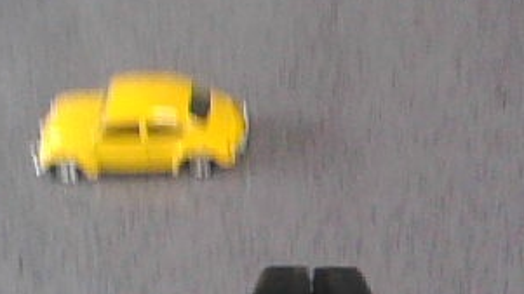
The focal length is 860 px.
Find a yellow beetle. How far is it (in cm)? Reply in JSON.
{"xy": [154, 120], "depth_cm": 42.7}
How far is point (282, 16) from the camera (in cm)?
54.2
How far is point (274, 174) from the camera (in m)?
0.442
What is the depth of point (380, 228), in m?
0.413
